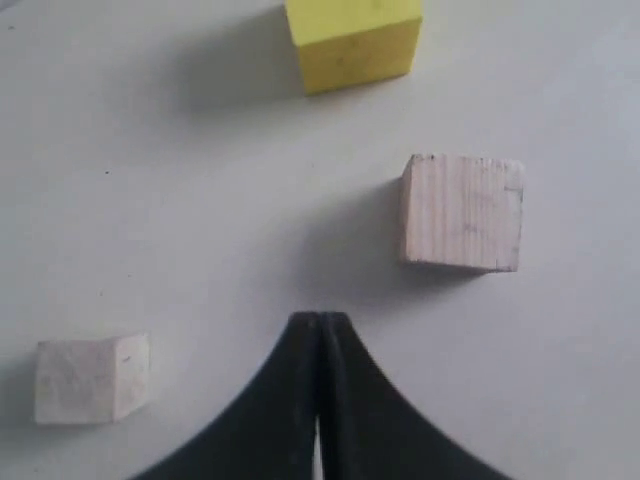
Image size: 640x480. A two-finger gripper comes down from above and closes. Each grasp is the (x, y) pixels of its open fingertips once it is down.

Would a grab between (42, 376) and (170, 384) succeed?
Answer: Yes

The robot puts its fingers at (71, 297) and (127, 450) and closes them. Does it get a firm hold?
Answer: Yes

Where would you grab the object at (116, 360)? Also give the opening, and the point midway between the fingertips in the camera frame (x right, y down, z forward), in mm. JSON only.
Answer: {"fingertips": [[104, 438], [108, 303]], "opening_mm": 69, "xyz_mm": [-111, 80, 260]}

